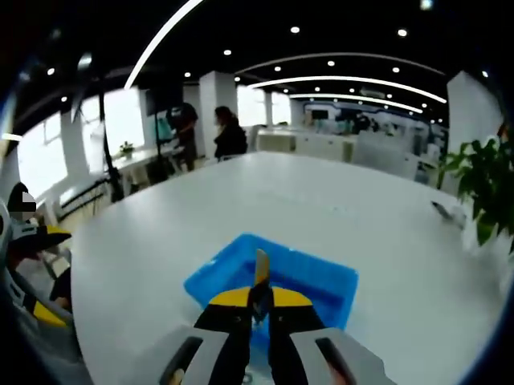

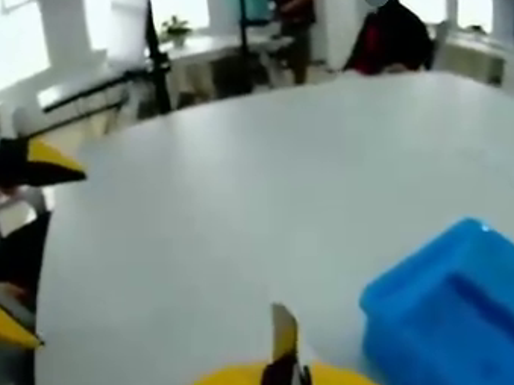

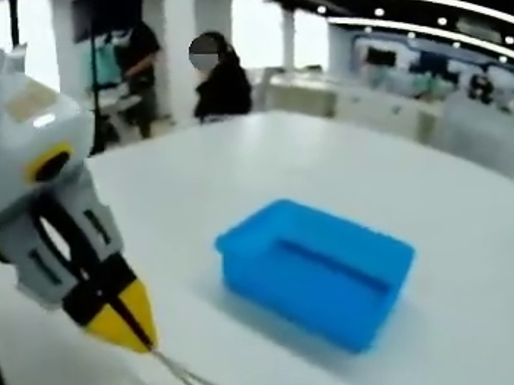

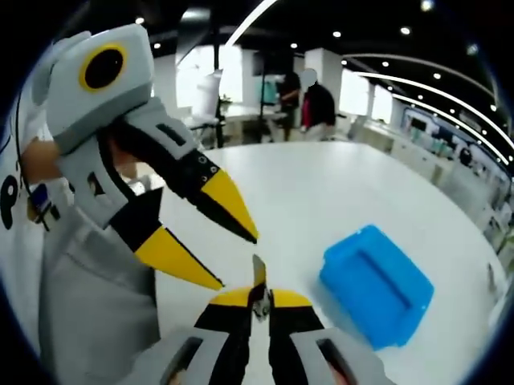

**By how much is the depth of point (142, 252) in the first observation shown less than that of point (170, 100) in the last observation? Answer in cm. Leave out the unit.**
273.1

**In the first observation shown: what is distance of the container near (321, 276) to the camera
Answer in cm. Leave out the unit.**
19.5

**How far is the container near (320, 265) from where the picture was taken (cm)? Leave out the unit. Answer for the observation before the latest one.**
34.0

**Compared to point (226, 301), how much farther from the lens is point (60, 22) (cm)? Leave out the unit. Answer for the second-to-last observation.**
284.8

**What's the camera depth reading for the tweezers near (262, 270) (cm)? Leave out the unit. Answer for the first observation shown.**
8.7

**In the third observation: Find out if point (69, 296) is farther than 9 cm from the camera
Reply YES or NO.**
YES.

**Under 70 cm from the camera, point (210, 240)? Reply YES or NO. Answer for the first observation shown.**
YES.

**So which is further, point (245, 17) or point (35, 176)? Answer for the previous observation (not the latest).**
point (245, 17)

